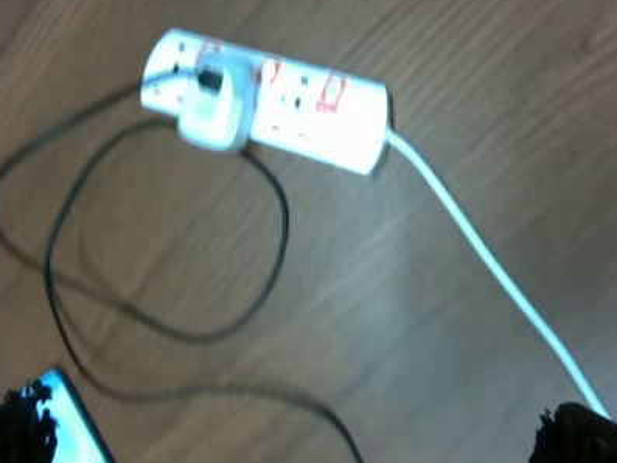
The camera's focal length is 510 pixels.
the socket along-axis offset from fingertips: 0.312 m
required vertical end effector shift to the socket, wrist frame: Up: 0.005 m
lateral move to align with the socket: Right: 0.010 m
